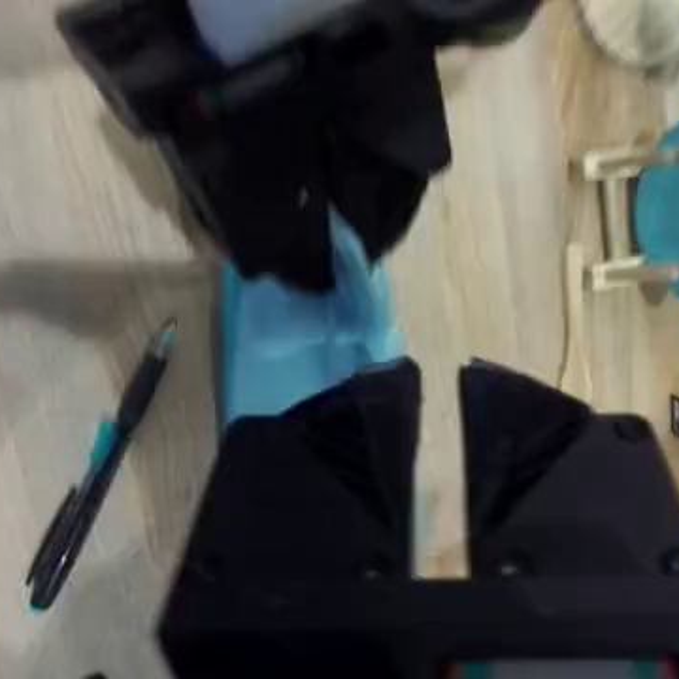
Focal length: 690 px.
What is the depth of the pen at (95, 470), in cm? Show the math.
Real size ≈ 14.7 cm
Endpoints: (30, 608), (169, 319)
Size in pixels = √((169 − 30)² + (608 − 319)²) = 321 px
Distance from the camera = focal length × real size / size in pixels = 690 × 14.7 / 321 = 31.6 cm
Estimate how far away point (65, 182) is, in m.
0.317
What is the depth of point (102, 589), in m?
0.340
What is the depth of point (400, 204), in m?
0.258
